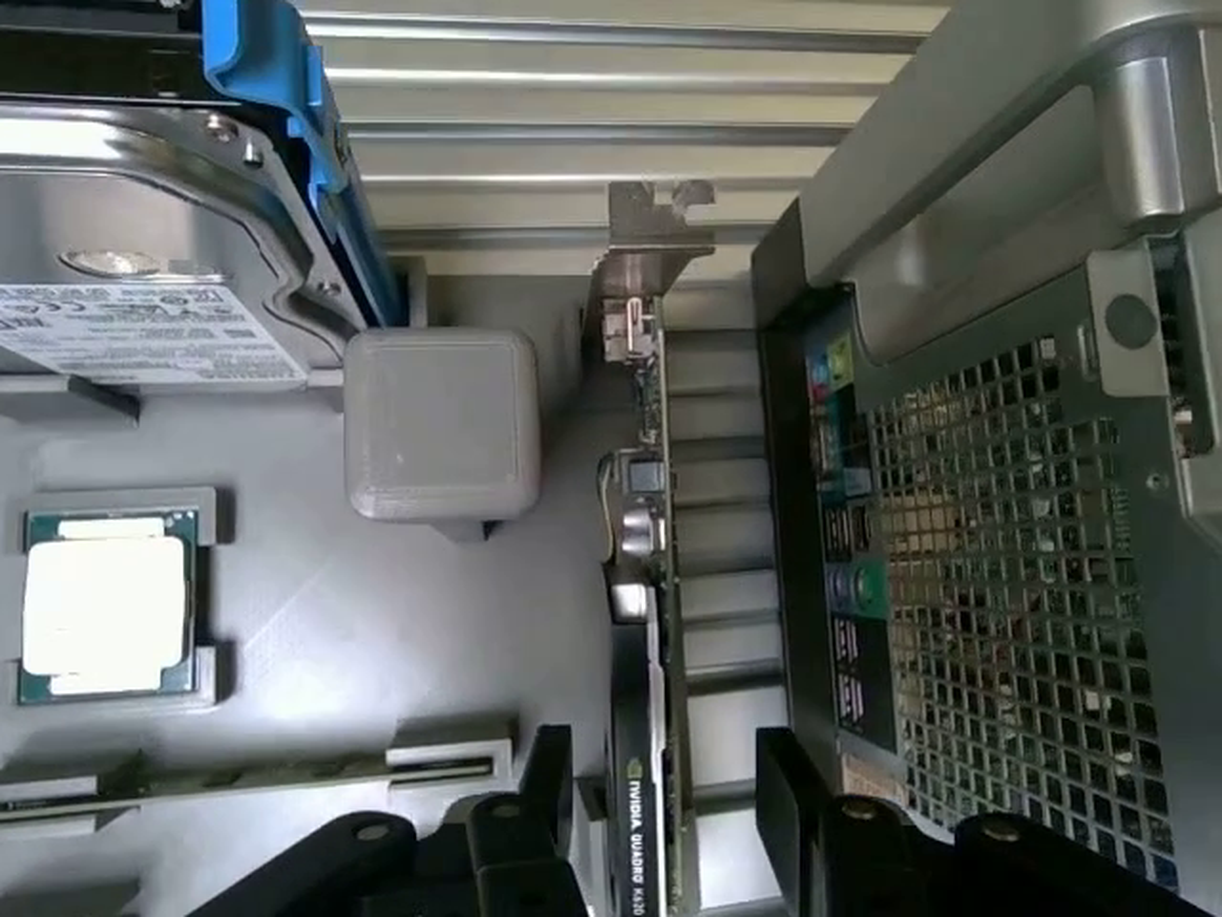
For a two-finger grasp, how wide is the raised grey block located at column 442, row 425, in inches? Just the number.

1.1

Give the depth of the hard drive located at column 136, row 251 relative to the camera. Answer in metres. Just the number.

0.133

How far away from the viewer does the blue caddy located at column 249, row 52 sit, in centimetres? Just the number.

9.9

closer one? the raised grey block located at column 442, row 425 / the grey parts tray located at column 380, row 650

raised grey block

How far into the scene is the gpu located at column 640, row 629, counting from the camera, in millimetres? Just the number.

169

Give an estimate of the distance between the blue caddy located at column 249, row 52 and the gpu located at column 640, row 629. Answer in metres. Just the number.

0.128

